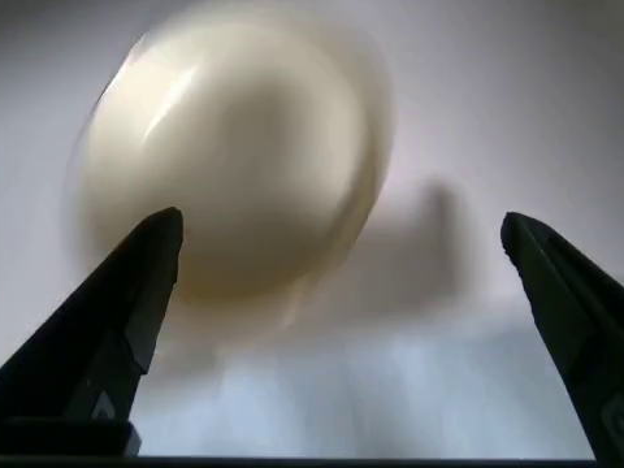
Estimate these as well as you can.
[INFO] pixel 479,47 z-depth: 19.6 centimetres
[INFO] pixel 64,251 z-depth: 22.5 centimetres
[INFO] pixel 22,193 z-depth: 25.3 centimetres
[INFO] pixel 620,216 z-depth: 16.4 centimetres
[INFO] pixel 583,109 z-depth: 17.7 centimetres
[INFO] pixel 542,209 z-depth: 17.1 centimetres
